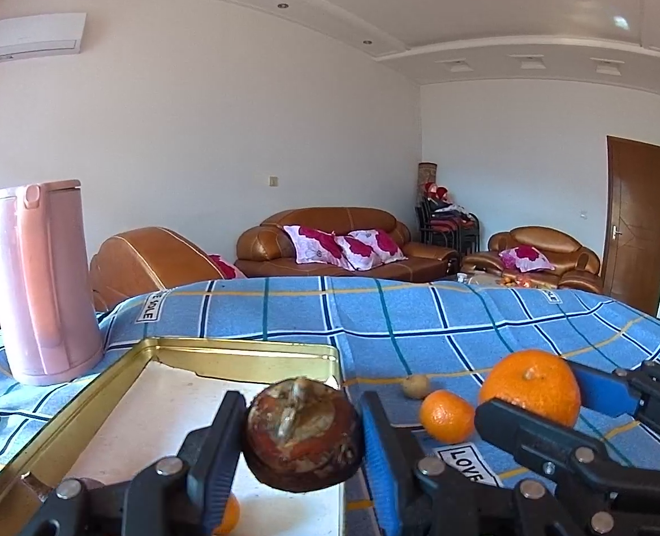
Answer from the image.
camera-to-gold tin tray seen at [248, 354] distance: 12 inches.
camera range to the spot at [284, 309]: 17 inches.
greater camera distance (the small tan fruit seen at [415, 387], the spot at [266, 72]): The spot at [266, 72].
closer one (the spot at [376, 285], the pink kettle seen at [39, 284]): The pink kettle seen at [39, 284].
